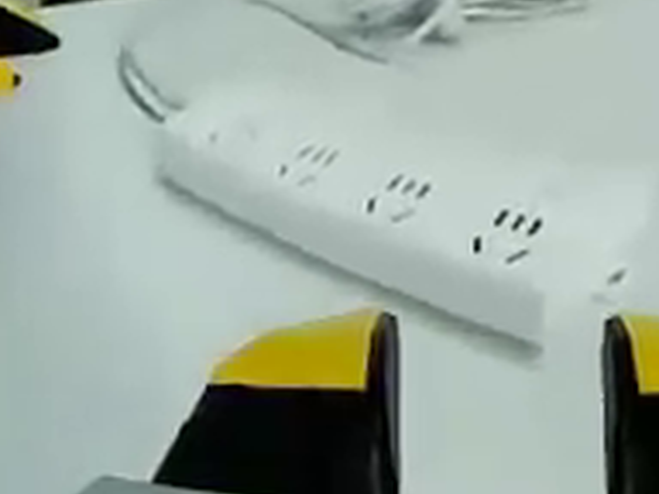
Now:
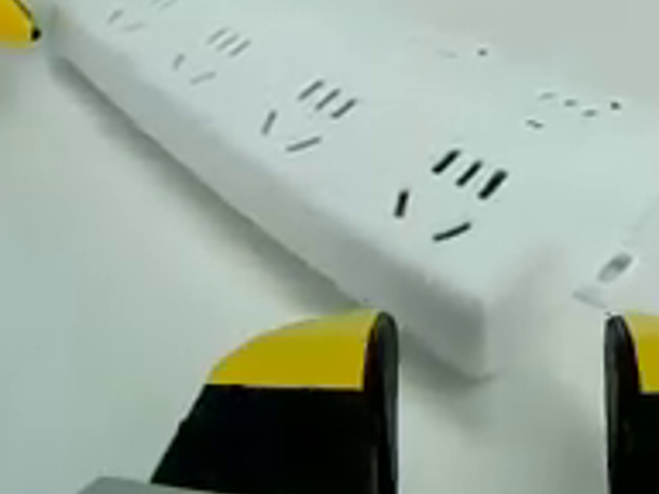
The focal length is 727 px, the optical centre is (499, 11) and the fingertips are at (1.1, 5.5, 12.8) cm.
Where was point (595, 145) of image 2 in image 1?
[594, 207]
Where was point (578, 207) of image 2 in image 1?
[570, 249]
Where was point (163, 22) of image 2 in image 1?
[254, 139]
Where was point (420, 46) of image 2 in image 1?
[426, 149]
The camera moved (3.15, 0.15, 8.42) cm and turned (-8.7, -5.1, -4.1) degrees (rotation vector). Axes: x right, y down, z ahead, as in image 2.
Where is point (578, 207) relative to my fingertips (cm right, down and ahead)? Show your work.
Match in image 1: (570, 249)
Lens distortion: too large to triangulate
Depth by eye ≈ 15.1 cm
Right of the camera = (x − centre x) × depth ÷ focal length = (578 − 499) × 15.1 ÷ 727 = 1.6 cm
Down from the camera = (y − centre y) × depth ÷ focal length = (207 − 11) × 15.1 ÷ 727 = 4.1 cm
Offset = (right, down, depth) − fingertips = (1.6, 4.1, 15.1) − (1.1, 5.5, 12.8) = (0.5, -1.4, 2.3) cm
Between the fingers? no
